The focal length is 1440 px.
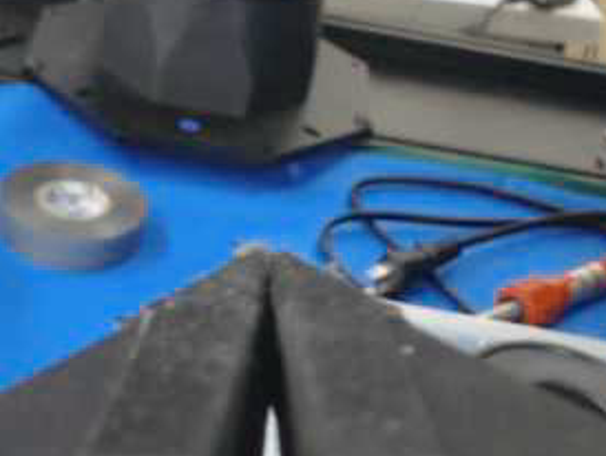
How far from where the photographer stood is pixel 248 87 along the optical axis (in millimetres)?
755

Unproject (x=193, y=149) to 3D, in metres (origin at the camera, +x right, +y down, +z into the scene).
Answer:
(-0.056, -0.040, 0.732)

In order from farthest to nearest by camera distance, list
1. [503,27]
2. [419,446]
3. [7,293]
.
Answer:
[503,27], [7,293], [419,446]

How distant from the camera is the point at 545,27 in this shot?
115.7cm

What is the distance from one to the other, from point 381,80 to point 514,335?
1.172 feet

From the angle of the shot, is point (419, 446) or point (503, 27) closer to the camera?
point (419, 446)

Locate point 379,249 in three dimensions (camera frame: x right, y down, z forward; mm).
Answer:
(38, 10, 717)

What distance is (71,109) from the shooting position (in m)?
0.760

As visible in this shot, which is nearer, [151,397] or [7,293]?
[151,397]

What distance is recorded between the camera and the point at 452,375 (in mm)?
114

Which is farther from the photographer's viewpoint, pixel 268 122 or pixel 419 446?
pixel 268 122

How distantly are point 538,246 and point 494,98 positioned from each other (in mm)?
172

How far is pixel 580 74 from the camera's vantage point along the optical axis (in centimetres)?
93.2

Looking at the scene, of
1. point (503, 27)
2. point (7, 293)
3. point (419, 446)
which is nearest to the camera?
point (419, 446)

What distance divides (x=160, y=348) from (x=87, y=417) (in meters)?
0.015

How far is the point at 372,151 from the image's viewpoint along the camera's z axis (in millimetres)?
804

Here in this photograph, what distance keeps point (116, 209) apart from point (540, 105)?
346mm

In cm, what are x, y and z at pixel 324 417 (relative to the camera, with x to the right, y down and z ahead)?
(0.1, 1.2, 9.4)

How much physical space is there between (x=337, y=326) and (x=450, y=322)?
0.445 meters

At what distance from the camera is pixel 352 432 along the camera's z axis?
91mm

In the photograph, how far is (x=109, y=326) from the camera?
24.09 inches

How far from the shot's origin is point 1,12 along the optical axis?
86.5 centimetres

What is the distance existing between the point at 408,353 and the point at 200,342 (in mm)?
16
